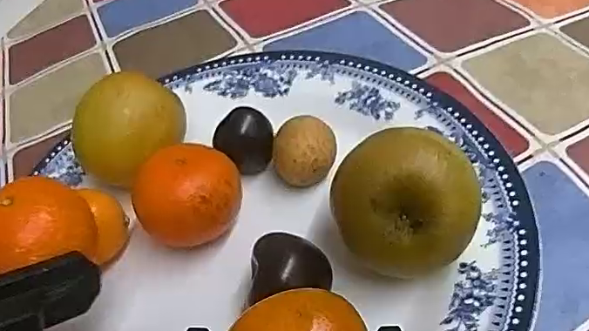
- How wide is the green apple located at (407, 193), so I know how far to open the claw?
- My estimate is 1.8 inches.
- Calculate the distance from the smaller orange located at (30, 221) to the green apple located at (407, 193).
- Close to 4.2 inches.
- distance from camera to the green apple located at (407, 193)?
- Around 6.1 inches.
